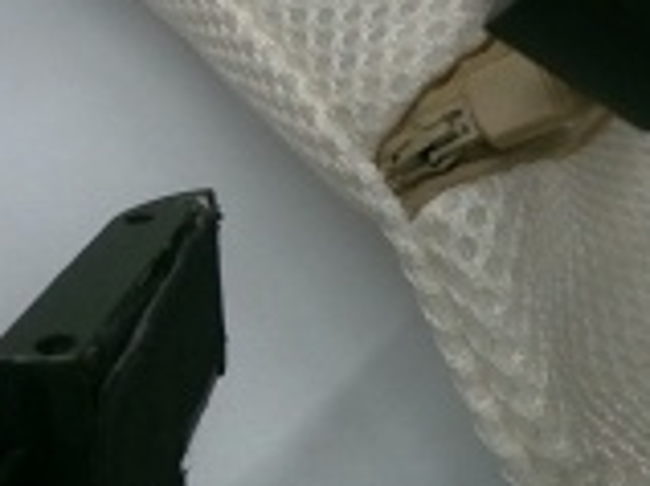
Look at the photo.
Distance of the bag at <582, 373> from the lens?
Answer: 4.3 in
How far do you reckon the spot at <488, 120> is from the bag at <582, 373>?
Answer: 1.3 in
Compare the depth of the spot at <574, 6> and the spot at <34, 443>; which is closer to the camera?
Answer: the spot at <34, 443>
Find the depth of the spot at <496, 104>.
Answer: 4.1 in
I'm trying to figure out if the spot at <51, 226> or the spot at <631, 75> is closer to the camera. Which?
Answer: the spot at <631, 75>
